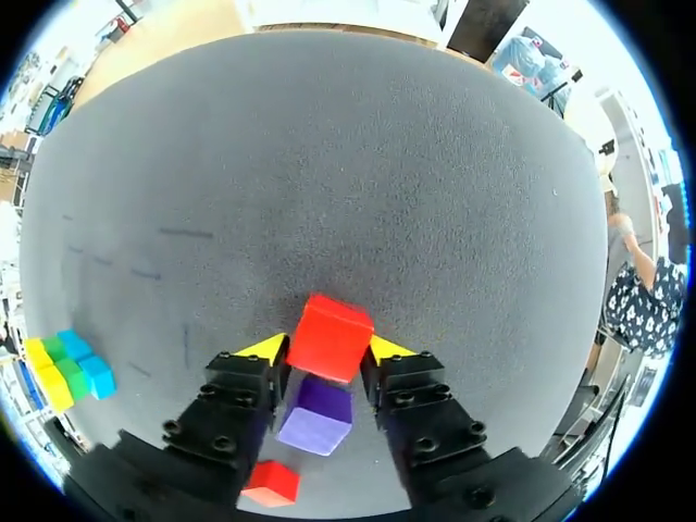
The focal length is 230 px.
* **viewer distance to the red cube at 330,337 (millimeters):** 86
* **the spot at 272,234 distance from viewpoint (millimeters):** 120
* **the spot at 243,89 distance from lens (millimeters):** 123
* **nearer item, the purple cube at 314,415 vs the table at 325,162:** purple cube
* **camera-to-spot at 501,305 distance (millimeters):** 117
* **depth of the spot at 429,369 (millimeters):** 69
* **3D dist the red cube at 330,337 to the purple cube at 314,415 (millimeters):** 43
